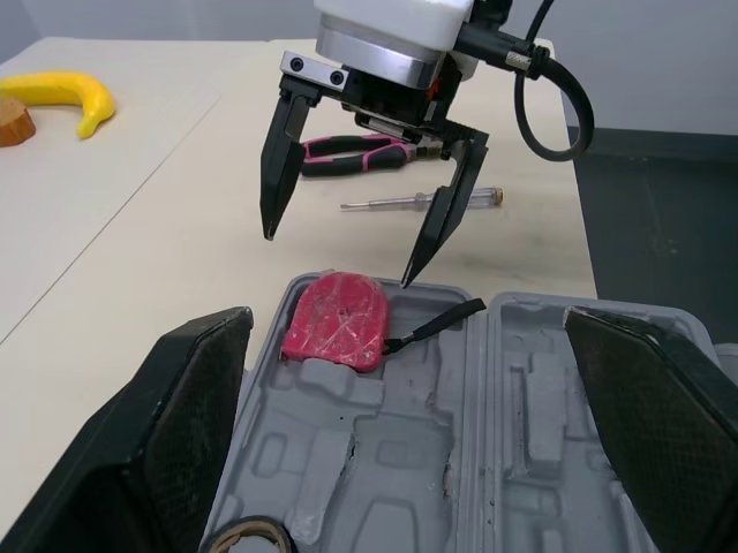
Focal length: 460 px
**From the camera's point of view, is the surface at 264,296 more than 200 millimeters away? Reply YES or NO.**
YES.

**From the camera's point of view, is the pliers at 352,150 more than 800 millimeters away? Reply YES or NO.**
NO.

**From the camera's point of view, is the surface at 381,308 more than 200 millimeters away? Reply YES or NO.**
YES.

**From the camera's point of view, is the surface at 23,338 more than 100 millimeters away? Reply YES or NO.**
YES.

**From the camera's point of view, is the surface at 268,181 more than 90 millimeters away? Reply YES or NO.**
YES.

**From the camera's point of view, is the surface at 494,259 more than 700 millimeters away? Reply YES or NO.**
NO.

